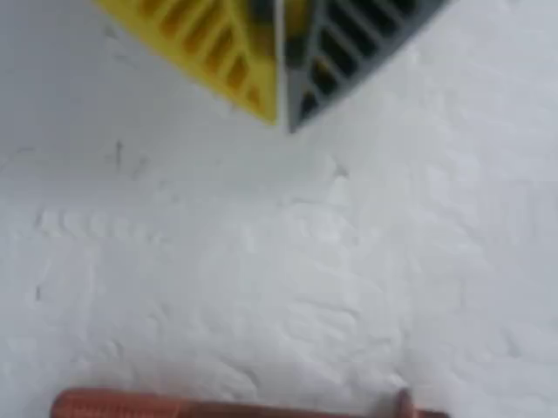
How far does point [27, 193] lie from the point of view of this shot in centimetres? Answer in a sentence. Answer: Relative to the camera, point [27, 193] sits at a depth of 15.0 cm.
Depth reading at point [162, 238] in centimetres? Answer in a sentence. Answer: The distance between the lens and point [162, 238] is 14.9 cm.
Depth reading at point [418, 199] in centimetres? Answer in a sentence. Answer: The range from the camera to point [418, 199] is 15.3 cm.
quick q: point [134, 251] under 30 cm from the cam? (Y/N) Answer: Y.
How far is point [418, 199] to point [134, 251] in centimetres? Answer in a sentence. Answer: distance from point [418, 199] to point [134, 251] is roughly 10.9 cm
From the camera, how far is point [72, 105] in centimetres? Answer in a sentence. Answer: Point [72, 105] is at a depth of 15.7 cm.
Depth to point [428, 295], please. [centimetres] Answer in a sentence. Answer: The estimated depth of point [428, 295] from the camera is 14.7 cm.
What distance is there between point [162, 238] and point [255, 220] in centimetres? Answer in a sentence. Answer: From point [162, 238] to point [255, 220] it is 3.6 cm.
